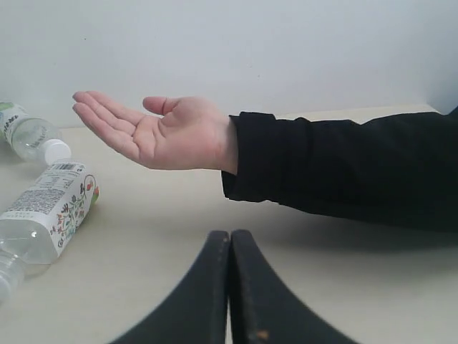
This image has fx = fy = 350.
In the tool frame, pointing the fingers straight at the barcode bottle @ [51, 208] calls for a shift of 18 centimetres to the left and 11 centimetres down.
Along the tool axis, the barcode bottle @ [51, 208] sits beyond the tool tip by 23 centimetres.
